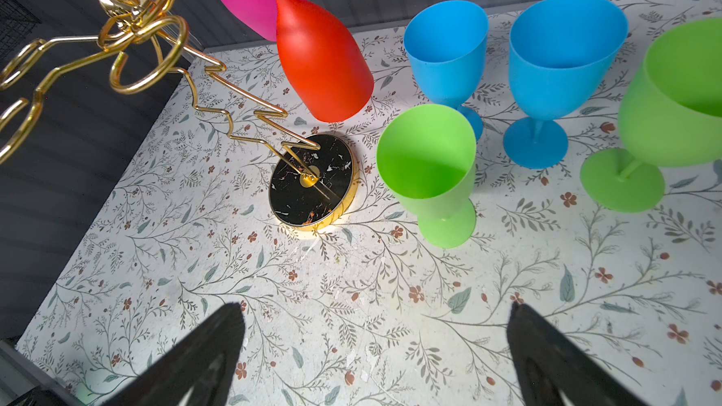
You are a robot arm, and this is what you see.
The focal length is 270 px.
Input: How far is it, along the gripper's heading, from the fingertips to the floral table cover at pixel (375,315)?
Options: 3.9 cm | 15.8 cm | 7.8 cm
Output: 15.8 cm
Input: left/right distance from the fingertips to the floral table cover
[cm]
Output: right 0.2 cm
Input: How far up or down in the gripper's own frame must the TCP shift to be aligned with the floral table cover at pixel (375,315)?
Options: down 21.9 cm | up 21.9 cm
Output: down 21.9 cm
